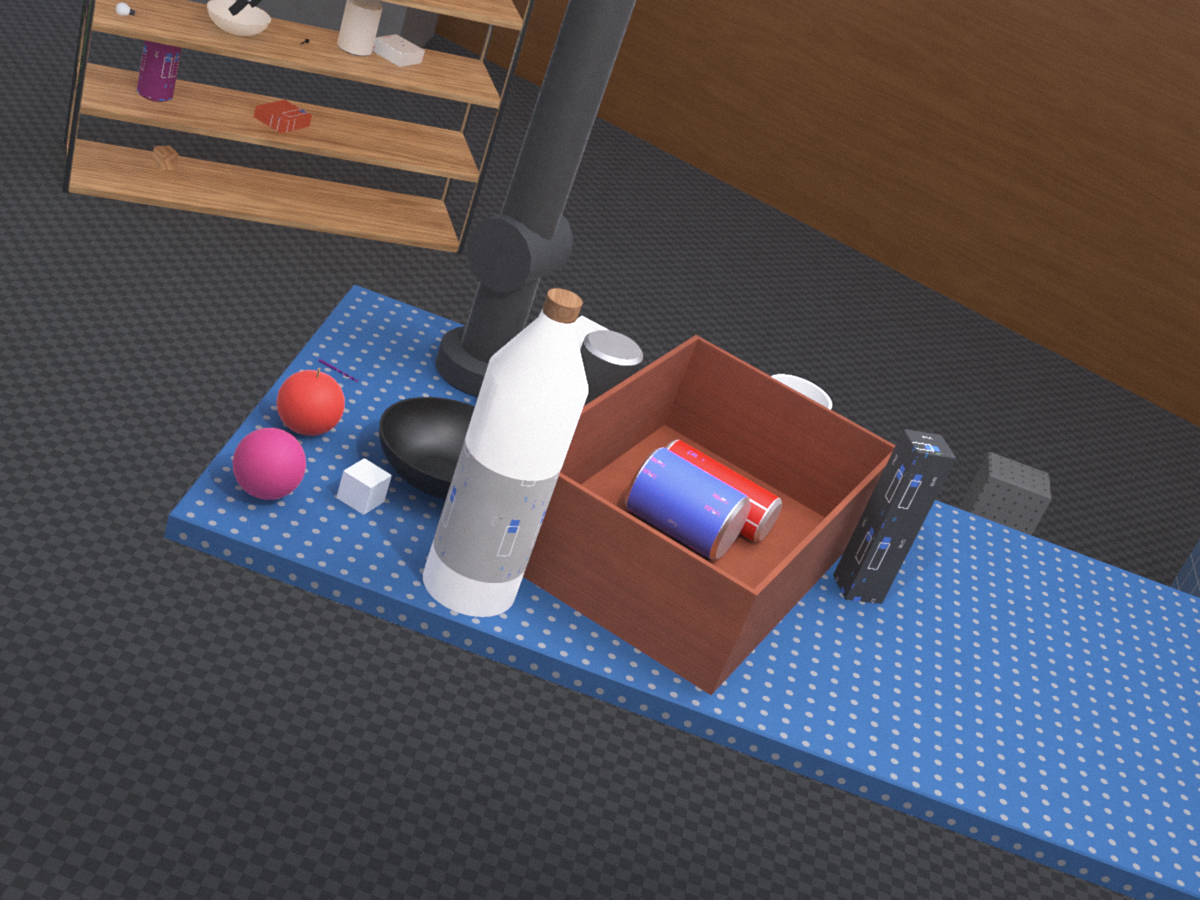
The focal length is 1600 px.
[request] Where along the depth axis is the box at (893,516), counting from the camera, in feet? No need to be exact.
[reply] 5 ft
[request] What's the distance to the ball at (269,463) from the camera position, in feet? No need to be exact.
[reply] 5 ft
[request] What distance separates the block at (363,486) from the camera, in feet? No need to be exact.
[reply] 5 ft
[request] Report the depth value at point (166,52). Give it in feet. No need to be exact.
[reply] 11 ft
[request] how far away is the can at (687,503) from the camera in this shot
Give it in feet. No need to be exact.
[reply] 5 ft
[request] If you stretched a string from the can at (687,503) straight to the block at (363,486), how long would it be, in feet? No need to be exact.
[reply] 1 ft
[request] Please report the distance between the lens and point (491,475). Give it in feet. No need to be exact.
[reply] 4 ft
